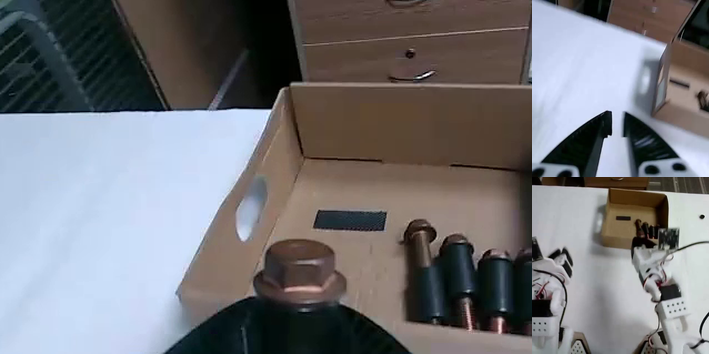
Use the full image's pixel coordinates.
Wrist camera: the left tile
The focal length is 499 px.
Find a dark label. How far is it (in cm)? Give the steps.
Pixel: (351, 219)
Edge pixels: (314, 220), (384, 220)
Span in pixels = 384 - 314 = 70 px
Physical span ≈ 5.0 cm
Distance from the camera = focal length * physical span / span in pixels = 499 * 5.0 / 70 = 35.6 cm
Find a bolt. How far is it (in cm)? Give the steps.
Pixel: (299, 271)
Edge pixels: (264, 260), (346, 287)
Span in pixels = sqrt((346 - 264)^2 + (287 - 260)^2) = 86 px
Physical span ≈ 2.1 cm
Distance from the camera = focal length * physical span / span in pixels = 499 * 2.1 / 86 = 12.2 cm
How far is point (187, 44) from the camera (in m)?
1.234
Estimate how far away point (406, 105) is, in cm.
34.0
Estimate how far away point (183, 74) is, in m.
1.227
